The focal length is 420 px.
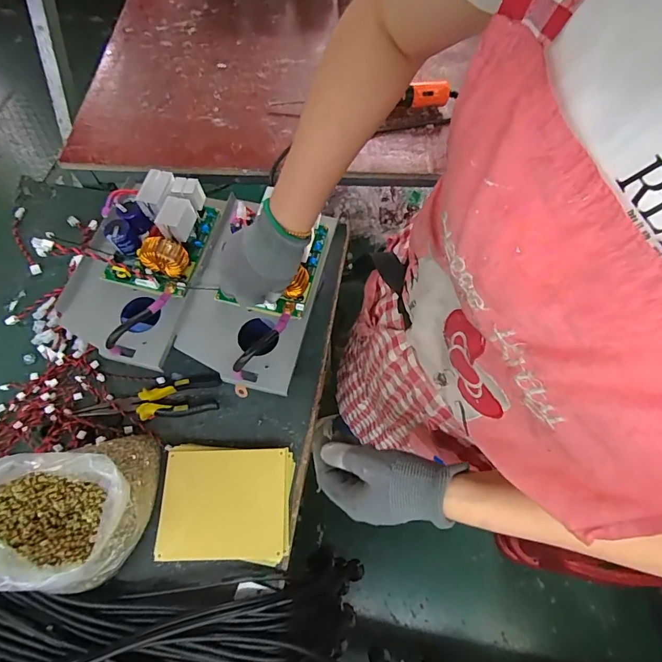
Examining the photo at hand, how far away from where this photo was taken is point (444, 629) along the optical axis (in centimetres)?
112.2

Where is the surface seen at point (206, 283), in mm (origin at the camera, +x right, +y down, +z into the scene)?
(-175, -66, 579)

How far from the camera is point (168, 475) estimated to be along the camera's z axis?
53.4 centimetres

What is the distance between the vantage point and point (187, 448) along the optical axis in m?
0.56

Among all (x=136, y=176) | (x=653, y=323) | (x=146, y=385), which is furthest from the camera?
(x=136, y=176)

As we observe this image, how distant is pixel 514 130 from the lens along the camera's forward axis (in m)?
0.19

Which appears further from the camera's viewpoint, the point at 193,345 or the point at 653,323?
the point at 193,345

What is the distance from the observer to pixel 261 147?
695 mm

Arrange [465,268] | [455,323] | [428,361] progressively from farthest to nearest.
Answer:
[428,361] > [455,323] > [465,268]

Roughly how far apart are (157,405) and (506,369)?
491 millimetres

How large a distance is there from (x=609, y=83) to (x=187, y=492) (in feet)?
1.84

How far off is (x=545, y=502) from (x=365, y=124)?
331 millimetres

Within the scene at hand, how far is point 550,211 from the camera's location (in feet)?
0.62

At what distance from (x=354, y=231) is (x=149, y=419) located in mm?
715

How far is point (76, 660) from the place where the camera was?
45.3cm

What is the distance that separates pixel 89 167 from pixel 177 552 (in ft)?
2.01

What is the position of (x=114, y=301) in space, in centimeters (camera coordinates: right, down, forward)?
(-30.1, -4.2, 57.5)

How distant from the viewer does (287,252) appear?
0.43 meters

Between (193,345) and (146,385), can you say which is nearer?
(193,345)

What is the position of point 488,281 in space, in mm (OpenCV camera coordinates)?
(84, -26, 222)

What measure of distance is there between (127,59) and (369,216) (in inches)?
24.55

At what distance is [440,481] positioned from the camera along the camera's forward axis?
337mm
